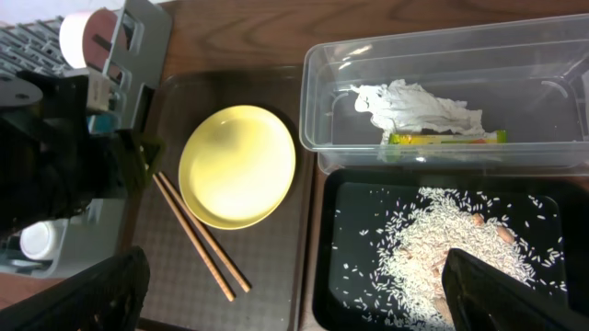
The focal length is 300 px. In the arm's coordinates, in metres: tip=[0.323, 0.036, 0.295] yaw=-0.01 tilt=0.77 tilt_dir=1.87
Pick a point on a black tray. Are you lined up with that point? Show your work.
Black tray: at (348, 199)
Where the gripper would land if lowered vertically: (362, 260)
Offset right in the image: about -0.014 m
Offset up in the image: about 0.078 m
Image right, in the arm's axes = (cos(yaw), sin(yaw)) = (cos(-0.01), sin(-0.01)) = (1.000, -0.010)
Image up, in the arm's axes = (-sin(yaw), cos(yaw)) = (0.010, 1.000)
Move = offset right * image right + offset up * image up = -0.014 * (1.000, -0.010) + 0.078 * (0.010, 1.000) = (-0.013, 0.078) m
Target = tip + move = (0.323, 0.036) + (-0.013, 0.078) = (0.310, 0.114) m
Distance to move = sqrt((-0.013)^2 + 0.078^2) = 0.079 m
Lined up (within 0.02 m)? 0.079 >= 0.02, so no
